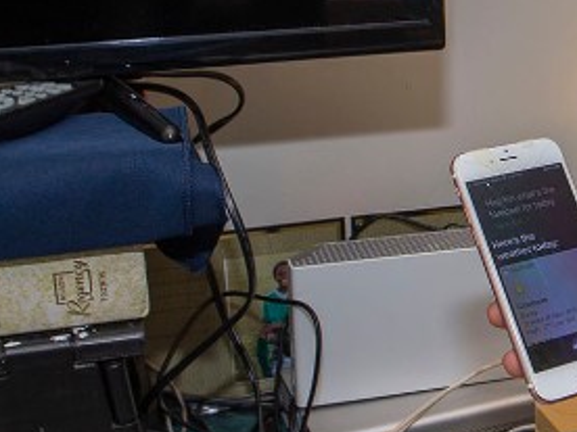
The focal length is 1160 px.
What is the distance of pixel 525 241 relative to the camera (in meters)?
0.78

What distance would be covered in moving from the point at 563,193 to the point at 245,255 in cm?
30

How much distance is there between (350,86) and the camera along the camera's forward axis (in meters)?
1.07

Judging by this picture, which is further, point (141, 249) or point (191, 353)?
point (191, 353)

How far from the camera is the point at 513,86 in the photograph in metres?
1.08

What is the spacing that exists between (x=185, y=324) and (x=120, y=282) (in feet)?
0.98

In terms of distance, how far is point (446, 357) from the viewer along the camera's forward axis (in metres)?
0.95

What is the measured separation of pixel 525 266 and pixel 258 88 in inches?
14.7

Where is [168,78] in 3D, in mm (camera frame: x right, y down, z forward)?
(-98, -123, 1055)

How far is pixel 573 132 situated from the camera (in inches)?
43.5

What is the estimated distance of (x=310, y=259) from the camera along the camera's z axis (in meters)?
0.95

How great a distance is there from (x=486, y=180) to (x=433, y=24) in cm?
18

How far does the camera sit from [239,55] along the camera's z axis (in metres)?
0.89

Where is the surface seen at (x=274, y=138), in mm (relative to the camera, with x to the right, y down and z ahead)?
(-6, -71, 1077)

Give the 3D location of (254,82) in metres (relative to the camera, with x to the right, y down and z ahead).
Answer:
(-0.02, -0.12, 1.06)

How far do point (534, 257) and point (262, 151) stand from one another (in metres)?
0.37

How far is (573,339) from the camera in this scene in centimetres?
76

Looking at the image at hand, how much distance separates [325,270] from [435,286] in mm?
90

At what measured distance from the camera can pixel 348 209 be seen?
3.65 ft
